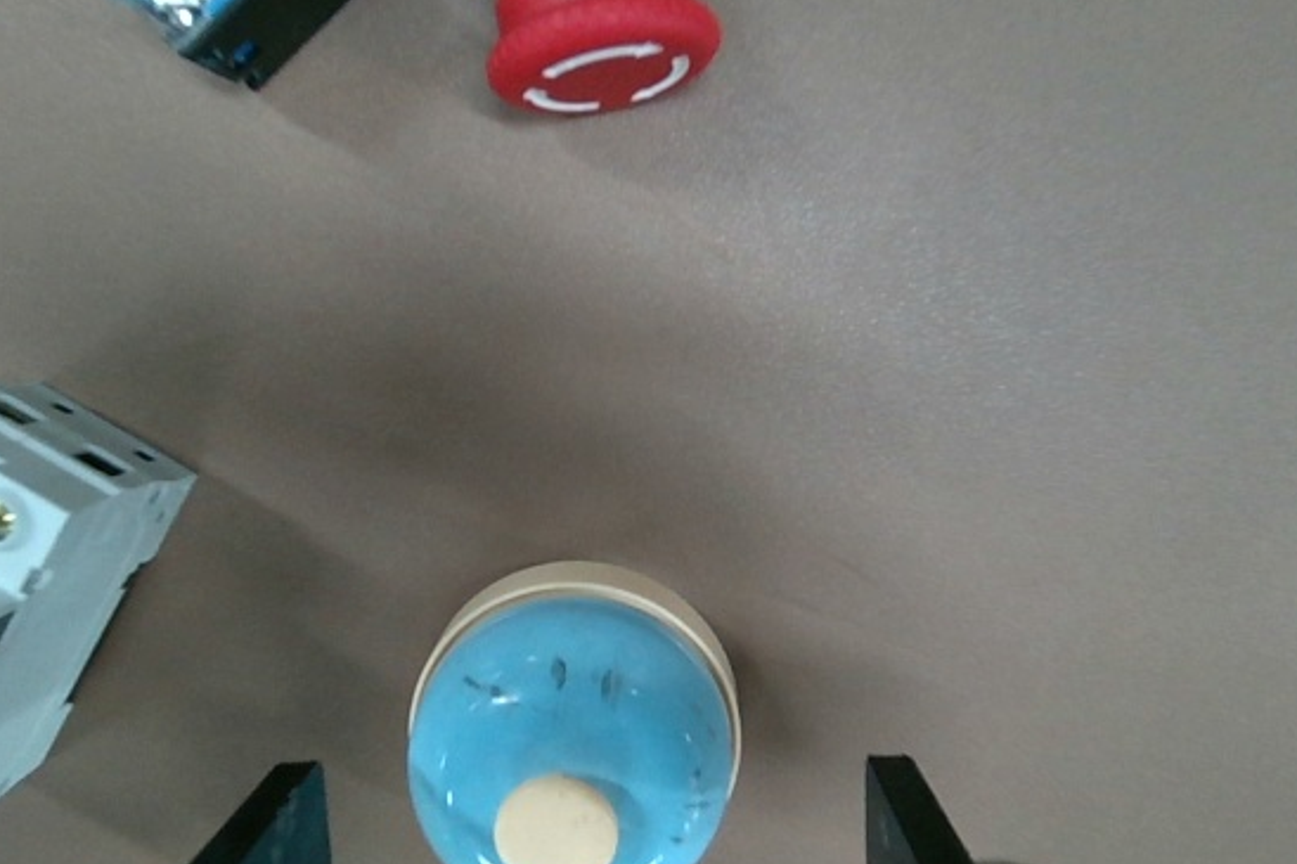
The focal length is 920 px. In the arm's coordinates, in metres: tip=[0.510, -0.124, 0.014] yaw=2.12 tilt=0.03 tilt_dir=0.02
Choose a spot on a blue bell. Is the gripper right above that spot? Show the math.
Blue bell: at (571, 739)
Going straight down, the gripper lands at: (595, 774)
Offset right in the image: about -0.002 m
Offset up in the image: about 0.013 m
Image right, in the arm's axes = (cos(yaw), sin(yaw)) = (cos(2.12), sin(2.12)) = (-0.522, 0.853)
Image up, in the arm's axes = (-sin(yaw), cos(yaw)) = (-0.853, -0.522)
Move = offset right * image right + offset up * image up = -0.002 * (-0.522, 0.853) + 0.013 * (-0.853, -0.522) = (-0.010, -0.008) m
New position = tip + move = (0.510, -0.124) + (-0.010, -0.008) = (0.500, -0.132) m
Length of the move = sqrt((-0.010)^2 + (-0.008)^2) = 0.013 m
Lined up (within 0.02 m)? 0.013 < 0.02, so yes
